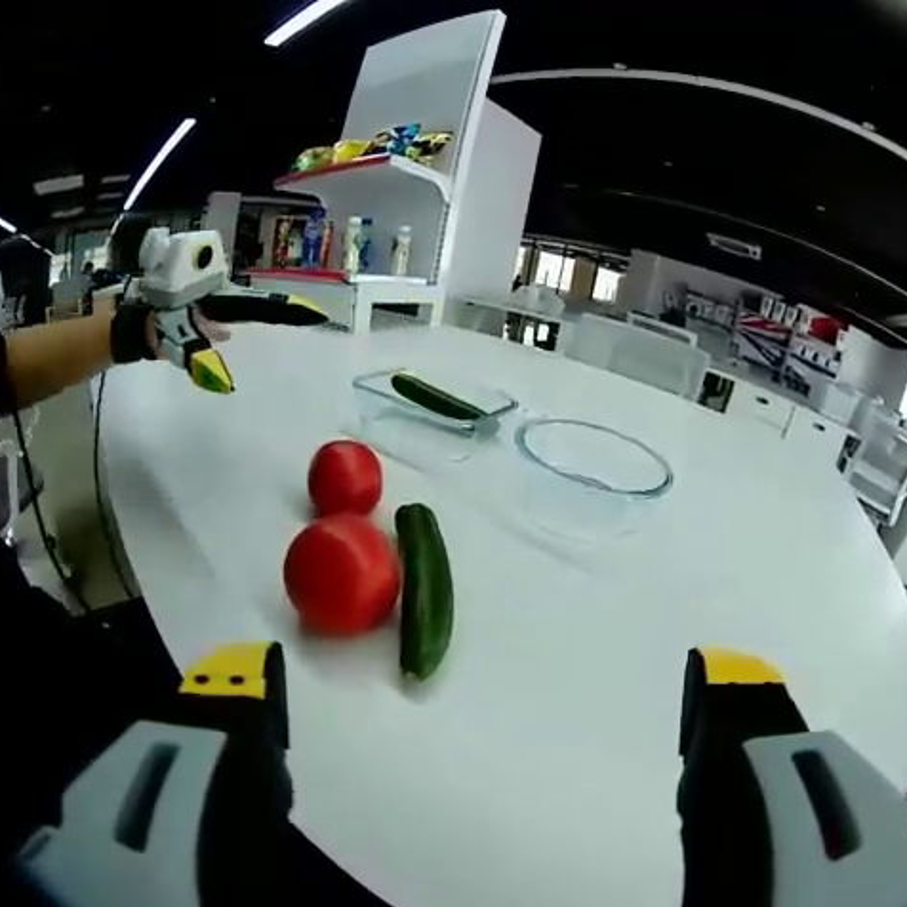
Question: The loose cucumber width in mm? Answer in JSON.
Answer: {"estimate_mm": 32}

